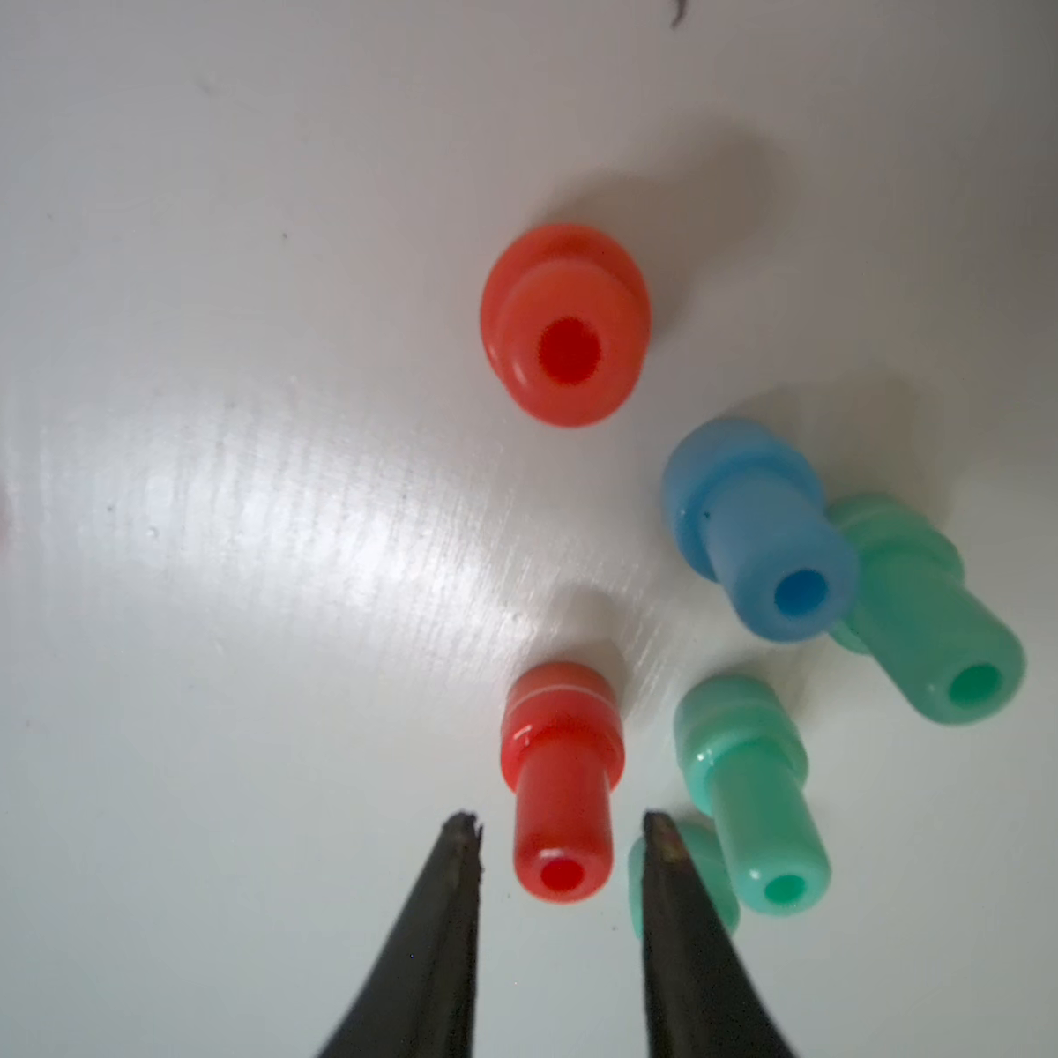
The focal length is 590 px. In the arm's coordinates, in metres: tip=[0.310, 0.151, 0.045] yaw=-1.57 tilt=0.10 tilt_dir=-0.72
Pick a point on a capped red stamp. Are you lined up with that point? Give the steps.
Capped red stamp: pixel (562, 779)
Spot straight below the gripper: (564, 846)
Error right in the picture: about 0.001 m
Error up in the picture: about 0.004 m
Picture right, in the arm's axes = (cos(yaw), sin(yaw)) = (cos(-1.57), sin(-1.57)) = (0.001, -1.000)
Picture up, in the arm's axes = (-sin(yaw), cos(yaw)) = (1.000, 0.001)
Move = error right * picture right + error up * picture up = 0.001 * (0.001, -1.000) + 0.004 * (1.000, 0.001) = (0.004, -0.001) m
Goal = tip + move = (0.310, 0.151) + (0.004, -0.001) = (0.314, 0.150) m
Distance to move = sqrt(0.004^2 + (-0.001)^2) = 0.004 m
Lined up (within 0.02 m)? 0.004 < 0.02, so yes
